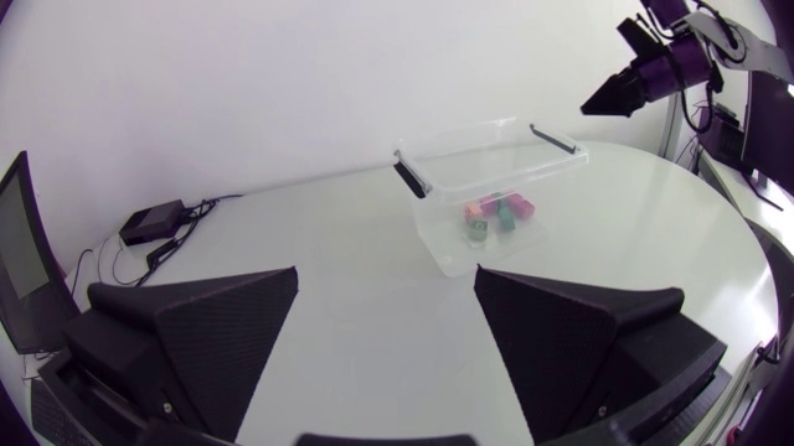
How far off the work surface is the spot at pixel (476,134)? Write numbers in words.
Sixteen centimetres.

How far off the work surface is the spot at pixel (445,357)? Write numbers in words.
Zero centimetres.

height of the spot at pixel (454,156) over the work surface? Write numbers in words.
Thirteen centimetres.

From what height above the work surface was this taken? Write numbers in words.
Thirty-four centimetres.

